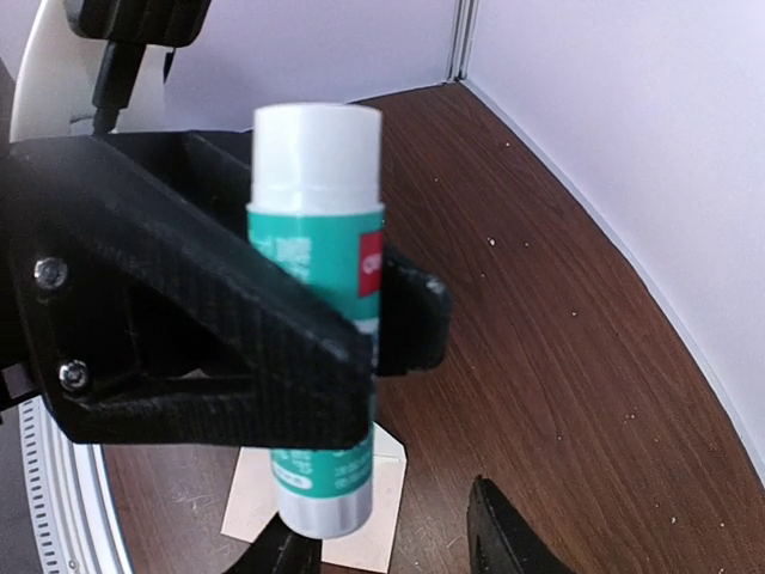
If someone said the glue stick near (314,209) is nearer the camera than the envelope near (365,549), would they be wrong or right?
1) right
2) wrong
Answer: 1) right
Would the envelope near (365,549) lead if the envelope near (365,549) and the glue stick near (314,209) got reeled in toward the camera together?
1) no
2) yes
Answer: 1) no
